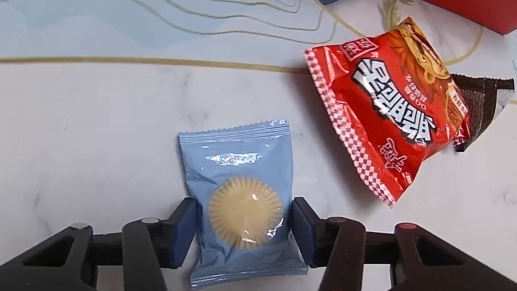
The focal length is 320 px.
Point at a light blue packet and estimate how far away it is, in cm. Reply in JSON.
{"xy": [240, 208], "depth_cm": 14.4}
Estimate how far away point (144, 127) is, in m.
0.173
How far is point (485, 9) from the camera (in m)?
0.219
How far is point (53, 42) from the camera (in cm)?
17.2
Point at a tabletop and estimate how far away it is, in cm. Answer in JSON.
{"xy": [32, 152], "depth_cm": 15.7}
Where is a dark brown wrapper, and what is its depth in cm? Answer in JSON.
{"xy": [479, 109], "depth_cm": 18.3}
